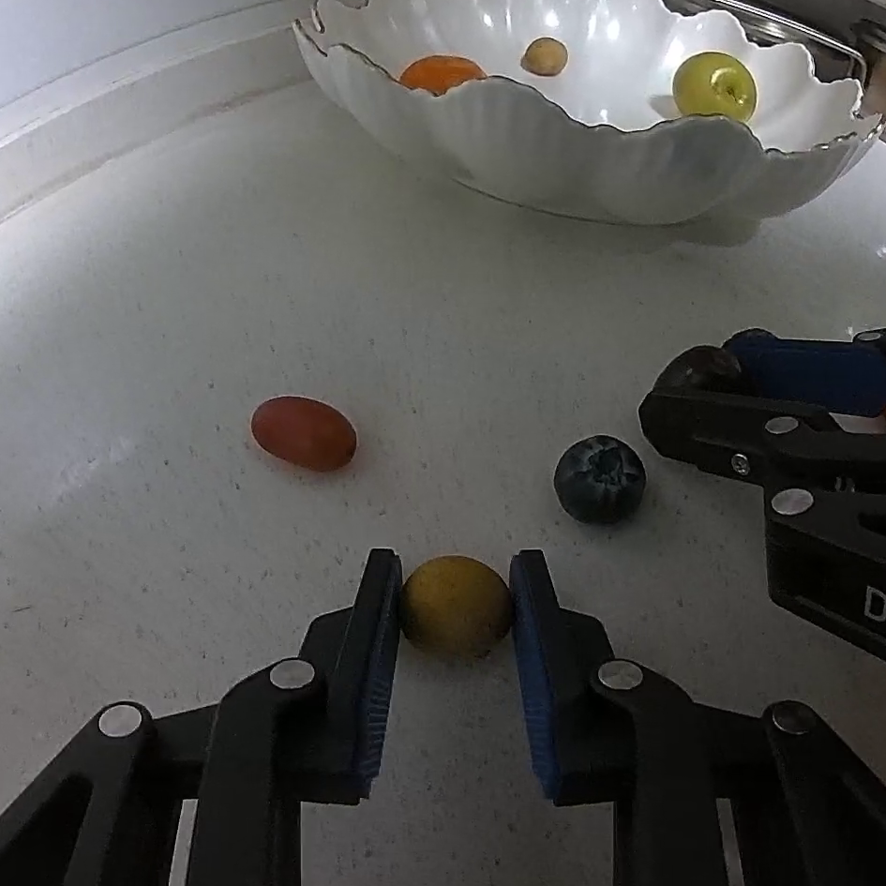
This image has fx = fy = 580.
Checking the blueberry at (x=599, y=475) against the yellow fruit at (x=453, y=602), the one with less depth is the yellow fruit.
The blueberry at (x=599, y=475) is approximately 0.9 inches in width.
